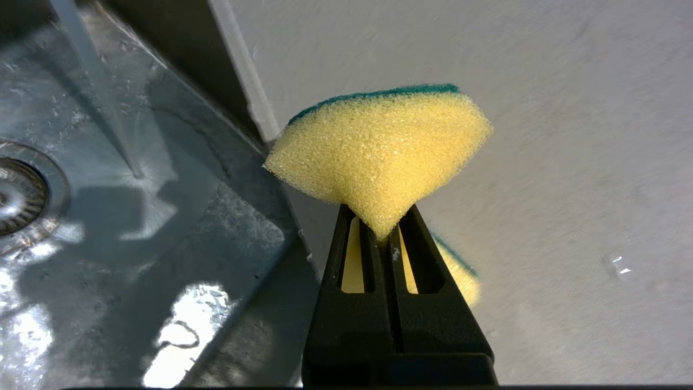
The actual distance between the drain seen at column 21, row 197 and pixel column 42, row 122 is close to 80 millimeters.
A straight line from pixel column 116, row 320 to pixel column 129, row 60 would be 292 millimeters long.
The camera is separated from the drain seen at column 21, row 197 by 336 millimeters.
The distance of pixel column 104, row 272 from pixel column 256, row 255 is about 158 millimeters.
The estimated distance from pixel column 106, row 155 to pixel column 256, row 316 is 248 millimeters.
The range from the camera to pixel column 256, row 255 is 440 millimeters.
